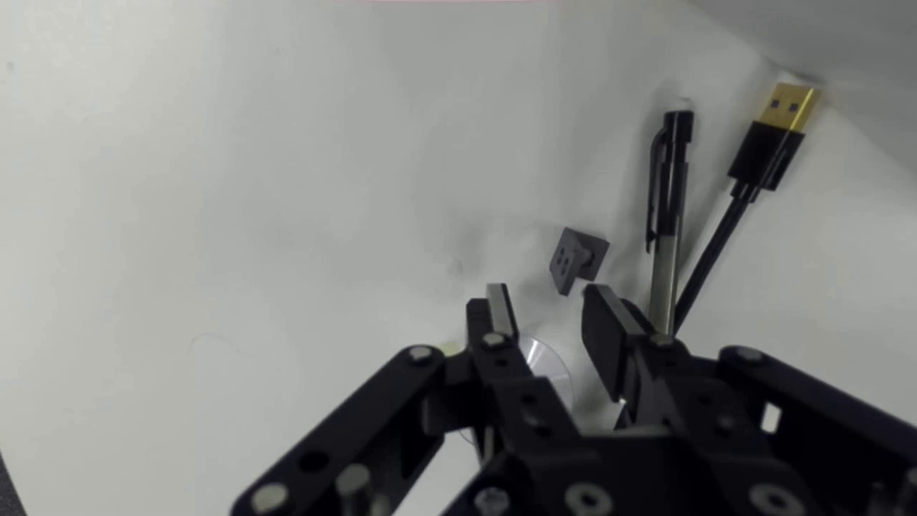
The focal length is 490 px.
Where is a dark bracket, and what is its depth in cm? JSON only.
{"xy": [581, 249], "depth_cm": 16.6}
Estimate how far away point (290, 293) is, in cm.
18.9
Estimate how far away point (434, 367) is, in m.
0.113
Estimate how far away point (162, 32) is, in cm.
16.1
